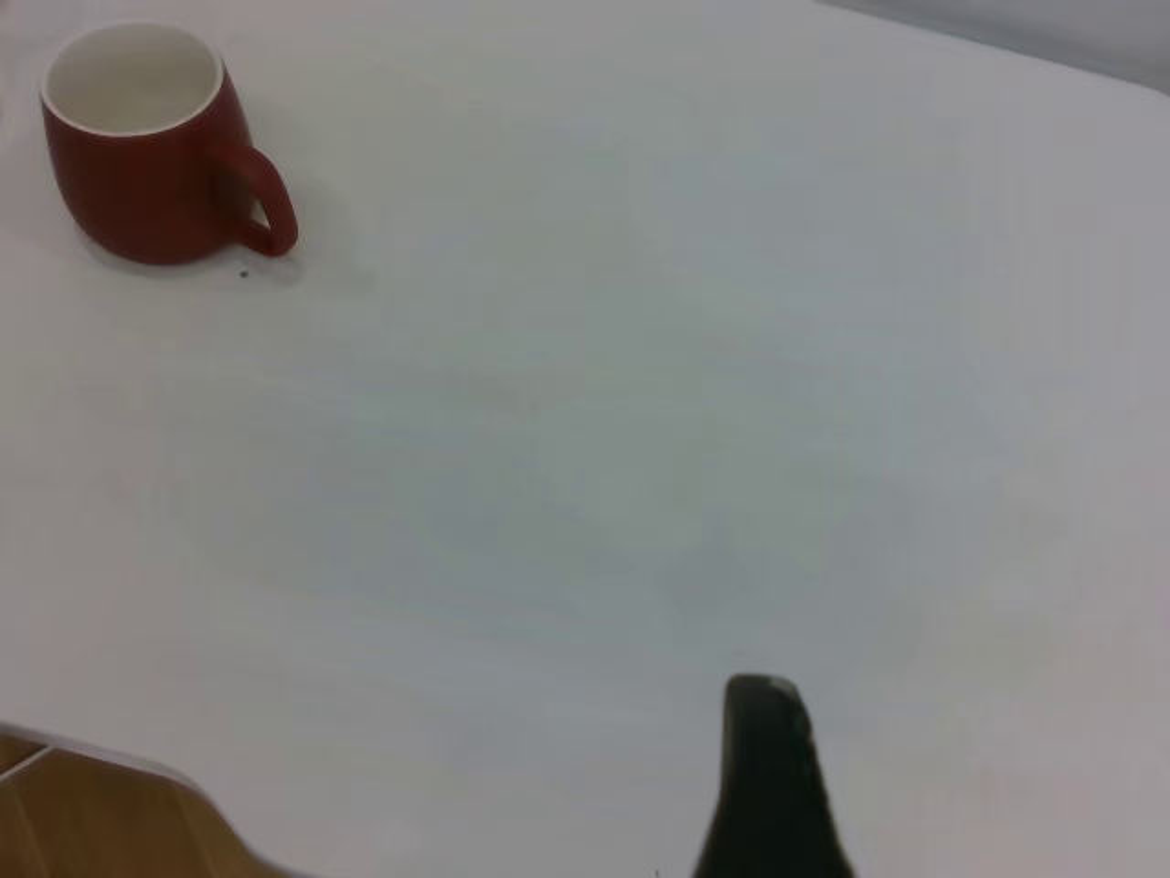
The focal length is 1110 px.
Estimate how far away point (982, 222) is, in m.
0.636
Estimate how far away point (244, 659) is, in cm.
46.9
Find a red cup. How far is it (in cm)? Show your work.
Pixel: (148, 149)
Opposite edges: (65, 202), (243, 114)
Span in pixels = √((243 - 65)² + (202 - 114)²) = 199 px
Physical span ≈ 9.5 cm
Depth = focal length × physical span / span in pixels = 1110 × 9.5 / 199 = 53.0 cm
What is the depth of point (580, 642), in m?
0.486
